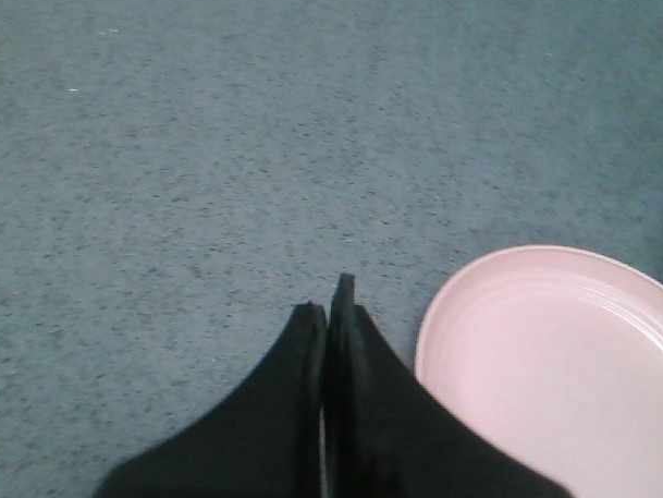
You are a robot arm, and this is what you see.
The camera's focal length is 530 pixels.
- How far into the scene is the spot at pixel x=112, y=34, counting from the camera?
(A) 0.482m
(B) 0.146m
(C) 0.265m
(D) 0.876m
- A
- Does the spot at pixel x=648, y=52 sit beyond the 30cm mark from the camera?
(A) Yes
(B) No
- A
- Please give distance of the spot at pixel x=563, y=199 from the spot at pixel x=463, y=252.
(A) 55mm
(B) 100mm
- B
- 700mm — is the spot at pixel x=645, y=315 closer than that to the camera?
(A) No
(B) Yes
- B
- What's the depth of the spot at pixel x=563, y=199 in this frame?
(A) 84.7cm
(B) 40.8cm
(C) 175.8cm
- B
